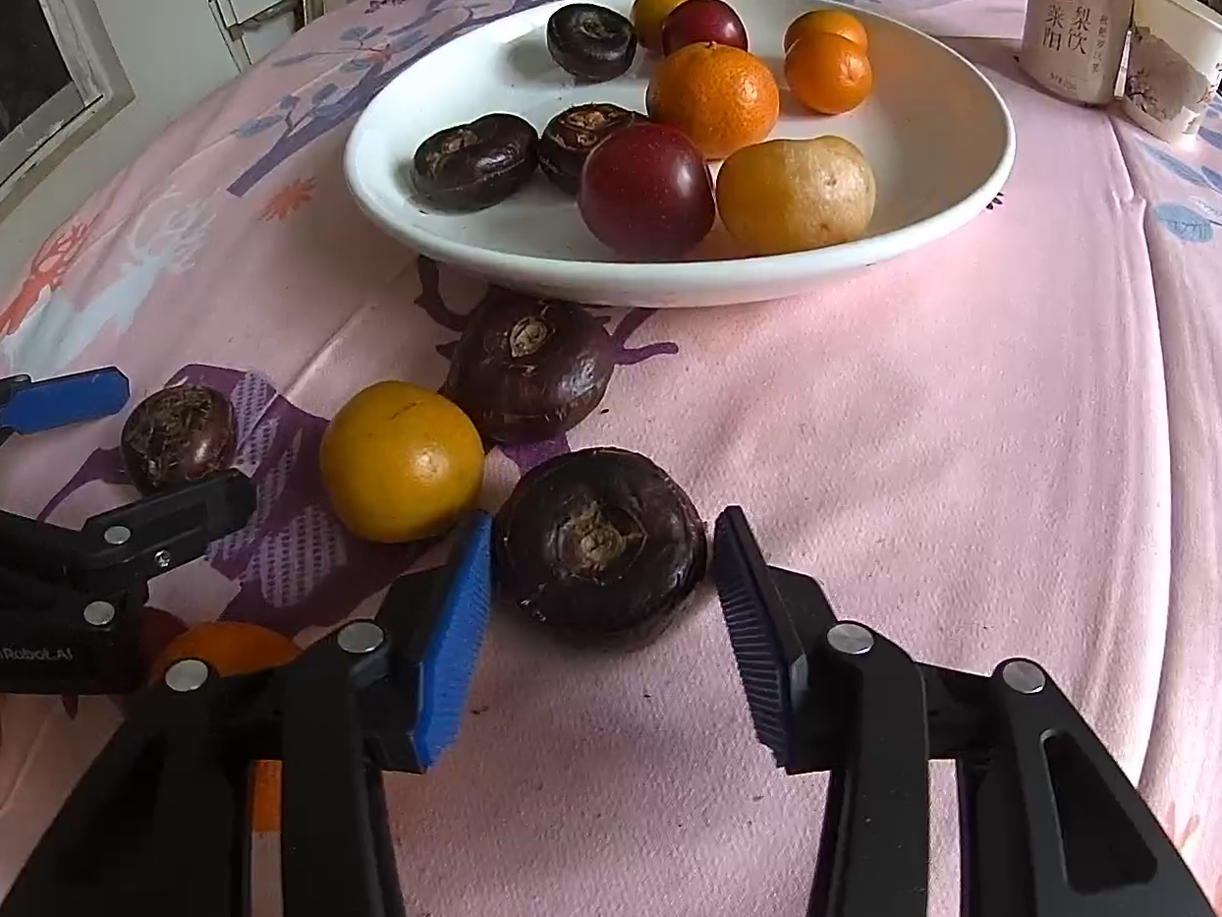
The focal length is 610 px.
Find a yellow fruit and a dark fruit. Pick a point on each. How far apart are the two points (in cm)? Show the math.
Yellow fruit: pixel (399, 453), depth ≈ 11.7 cm
Dark fruit: pixel (601, 545), depth ≈ 11.1 cm
Difference across the image ≈ 4.4 cm
Depth difference = 11.7 − 11.1 = 0.6 cm
Total distance = √(difference across the image² + depth difference²) = √(4.4² + 0.6²) = 4.4 cm
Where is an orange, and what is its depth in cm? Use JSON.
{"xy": [715, 93], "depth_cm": 18.2}
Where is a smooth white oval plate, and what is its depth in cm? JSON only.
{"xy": [934, 129], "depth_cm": 20.0}
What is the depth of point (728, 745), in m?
0.099
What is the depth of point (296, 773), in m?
0.047
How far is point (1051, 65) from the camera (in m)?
0.239
